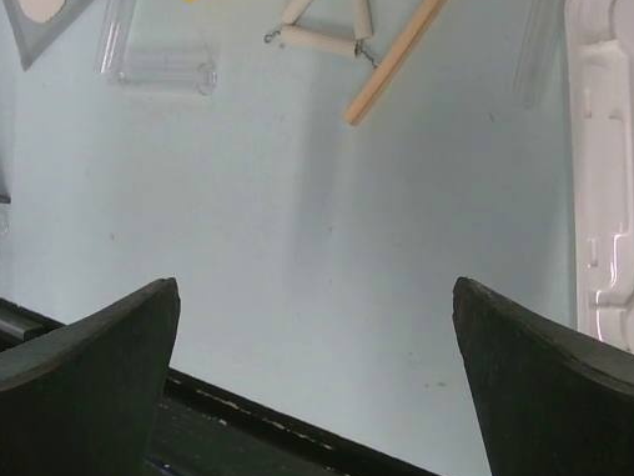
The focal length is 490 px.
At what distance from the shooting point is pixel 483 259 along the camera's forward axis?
0.886ft

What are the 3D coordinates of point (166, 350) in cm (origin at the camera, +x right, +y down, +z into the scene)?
(-4.3, 3.2, 13.8)

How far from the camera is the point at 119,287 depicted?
41.5 centimetres

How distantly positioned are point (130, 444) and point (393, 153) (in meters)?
0.222

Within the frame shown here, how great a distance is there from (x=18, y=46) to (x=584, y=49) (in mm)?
482

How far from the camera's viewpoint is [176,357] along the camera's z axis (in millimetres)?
388

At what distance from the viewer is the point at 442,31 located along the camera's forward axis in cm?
27.2

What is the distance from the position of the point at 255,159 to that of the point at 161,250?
0.374ft

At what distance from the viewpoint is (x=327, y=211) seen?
315 millimetres

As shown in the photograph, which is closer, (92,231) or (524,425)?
(524,425)

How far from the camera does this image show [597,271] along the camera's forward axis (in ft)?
0.781

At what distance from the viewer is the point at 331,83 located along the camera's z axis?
307 millimetres

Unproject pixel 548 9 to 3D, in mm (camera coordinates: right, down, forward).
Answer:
(118, -117, 246)

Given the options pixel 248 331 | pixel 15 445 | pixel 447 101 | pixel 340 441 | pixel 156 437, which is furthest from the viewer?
pixel 156 437

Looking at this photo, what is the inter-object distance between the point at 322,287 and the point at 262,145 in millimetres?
105

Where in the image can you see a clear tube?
(162, 64)

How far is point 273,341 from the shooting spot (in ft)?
1.121

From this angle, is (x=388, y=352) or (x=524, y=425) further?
(x=388, y=352)
